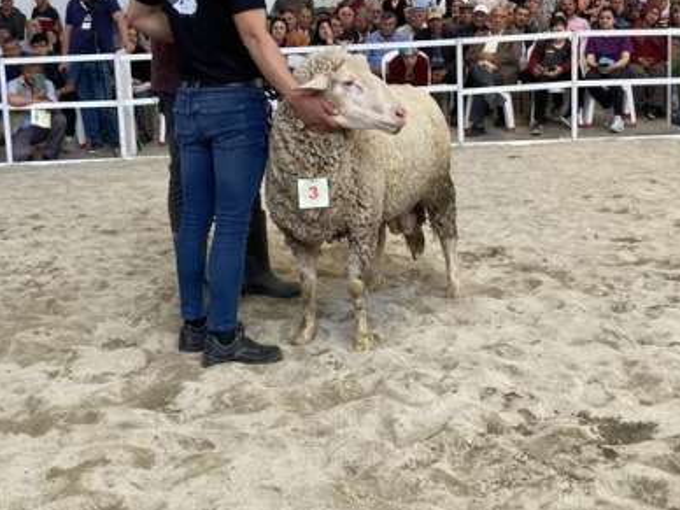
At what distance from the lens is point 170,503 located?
284 cm

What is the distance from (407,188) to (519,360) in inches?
37.7

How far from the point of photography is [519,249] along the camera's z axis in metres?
5.55

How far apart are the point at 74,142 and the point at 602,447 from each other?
331 inches

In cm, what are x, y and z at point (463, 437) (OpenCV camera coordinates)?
(39, 57, 324)

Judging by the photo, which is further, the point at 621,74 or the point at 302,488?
the point at 621,74

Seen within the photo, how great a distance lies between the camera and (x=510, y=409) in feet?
11.3

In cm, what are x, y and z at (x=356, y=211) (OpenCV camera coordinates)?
(7, -18, 405)

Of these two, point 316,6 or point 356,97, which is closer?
point 356,97

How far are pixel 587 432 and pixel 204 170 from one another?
1.65 m

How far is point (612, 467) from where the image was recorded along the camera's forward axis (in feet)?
9.92

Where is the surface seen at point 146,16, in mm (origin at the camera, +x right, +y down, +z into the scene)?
(-737, -907, 3725)

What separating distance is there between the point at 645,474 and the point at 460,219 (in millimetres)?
3445

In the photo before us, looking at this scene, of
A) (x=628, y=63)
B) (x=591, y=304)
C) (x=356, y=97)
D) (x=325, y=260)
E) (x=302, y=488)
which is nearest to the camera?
(x=302, y=488)

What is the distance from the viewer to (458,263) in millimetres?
5117

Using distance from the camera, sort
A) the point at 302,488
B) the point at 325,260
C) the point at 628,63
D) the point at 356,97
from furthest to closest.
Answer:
1. the point at 628,63
2. the point at 325,260
3. the point at 356,97
4. the point at 302,488

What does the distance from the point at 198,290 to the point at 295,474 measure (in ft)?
3.82

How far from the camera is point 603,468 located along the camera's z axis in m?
3.01

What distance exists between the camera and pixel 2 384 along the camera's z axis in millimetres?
3739

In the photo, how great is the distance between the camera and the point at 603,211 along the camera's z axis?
644cm

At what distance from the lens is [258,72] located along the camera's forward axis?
12.1 feet

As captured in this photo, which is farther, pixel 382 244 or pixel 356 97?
pixel 382 244

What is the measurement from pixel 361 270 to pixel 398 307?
52 centimetres
